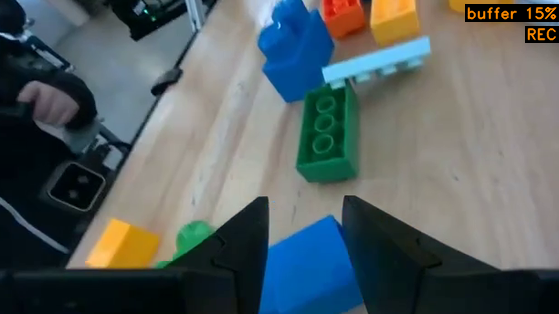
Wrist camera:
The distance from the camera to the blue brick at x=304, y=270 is 0.129 m.
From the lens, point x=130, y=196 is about 0.305 m away.
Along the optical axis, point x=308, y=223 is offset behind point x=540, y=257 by 0.063 m.
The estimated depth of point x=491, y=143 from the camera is 0.146 m.
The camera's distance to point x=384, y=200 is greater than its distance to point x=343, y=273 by 0.039 m.
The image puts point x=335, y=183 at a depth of 0.182 m.
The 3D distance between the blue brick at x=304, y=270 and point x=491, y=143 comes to 0.111 m.
